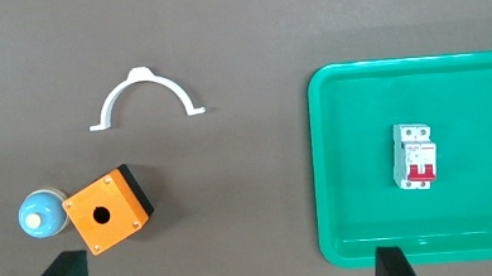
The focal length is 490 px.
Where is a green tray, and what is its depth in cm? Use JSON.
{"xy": [327, 153], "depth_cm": 62.7}
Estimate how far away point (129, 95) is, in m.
0.65
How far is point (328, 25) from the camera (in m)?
0.63
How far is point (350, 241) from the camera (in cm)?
64.2
